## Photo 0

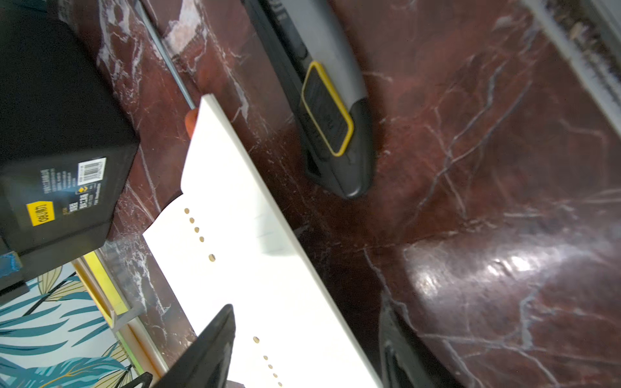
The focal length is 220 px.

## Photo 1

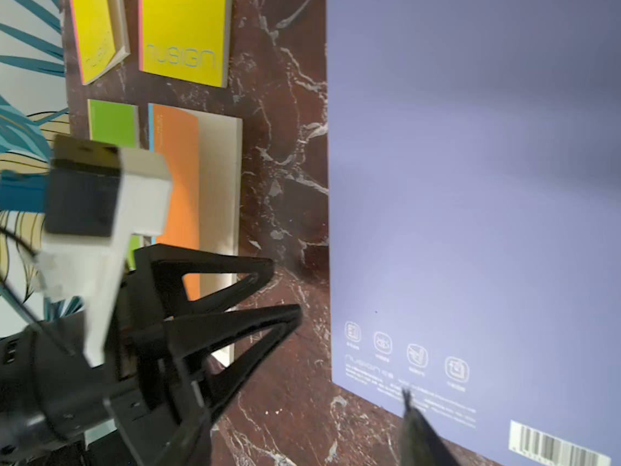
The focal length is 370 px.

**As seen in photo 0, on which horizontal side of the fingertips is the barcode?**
left

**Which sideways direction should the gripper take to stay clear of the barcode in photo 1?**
left

